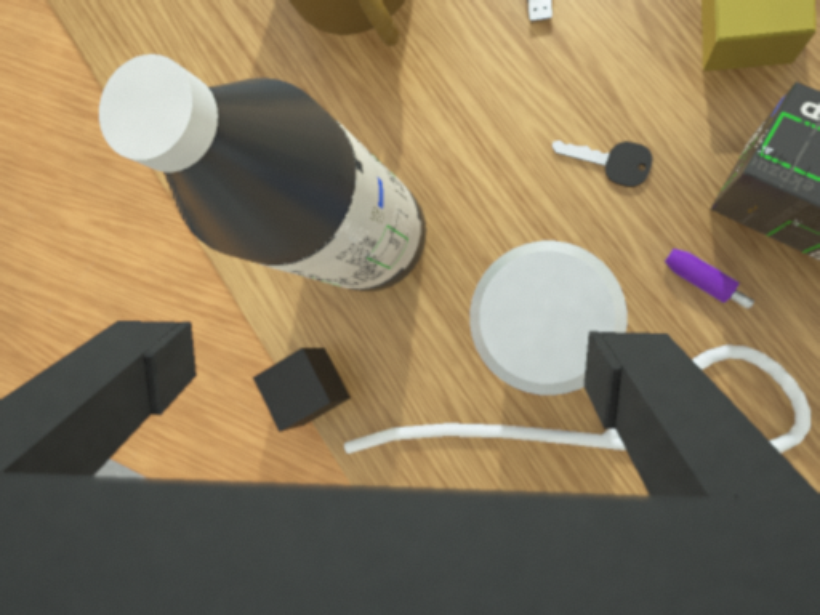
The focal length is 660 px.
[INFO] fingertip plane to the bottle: 9.9 cm
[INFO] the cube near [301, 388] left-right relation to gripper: Left
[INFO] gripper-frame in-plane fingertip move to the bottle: 4.8 cm left and 2.3 cm up
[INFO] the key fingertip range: 26.2 cm
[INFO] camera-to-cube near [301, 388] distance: 34.9 cm
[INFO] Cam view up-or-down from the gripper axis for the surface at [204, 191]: Up
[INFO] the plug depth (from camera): 32.3 cm
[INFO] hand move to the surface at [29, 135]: 27.4 cm left, 2.3 cm up and 33.4 cm forward
